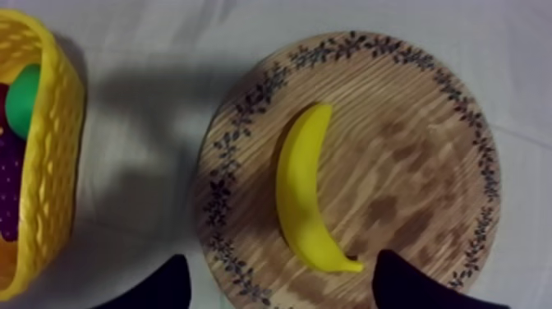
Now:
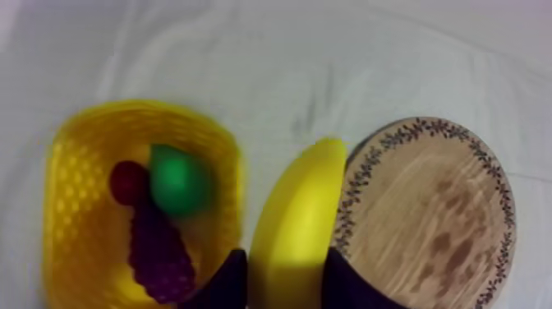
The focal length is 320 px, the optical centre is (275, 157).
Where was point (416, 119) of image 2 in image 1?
[351, 33]
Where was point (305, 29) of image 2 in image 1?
out of view
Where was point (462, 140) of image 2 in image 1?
[423, 68]
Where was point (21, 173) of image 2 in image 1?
out of view
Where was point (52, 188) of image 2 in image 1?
out of view
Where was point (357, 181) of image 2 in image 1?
[249, 106]
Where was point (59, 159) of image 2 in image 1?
out of view
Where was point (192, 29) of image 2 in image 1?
out of view
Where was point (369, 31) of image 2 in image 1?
out of view
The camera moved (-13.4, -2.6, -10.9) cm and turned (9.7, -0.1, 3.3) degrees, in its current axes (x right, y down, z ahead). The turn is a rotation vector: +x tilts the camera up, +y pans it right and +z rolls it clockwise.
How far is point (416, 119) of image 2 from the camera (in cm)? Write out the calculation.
Match in image 1: (351, 33)
Lens distortion: too large to triangulate
Depth by eye ~ 43.7 cm
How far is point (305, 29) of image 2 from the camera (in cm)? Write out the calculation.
Match in image 1: out of view, so can't triangulate
Depth by eye ~ 44.2 cm
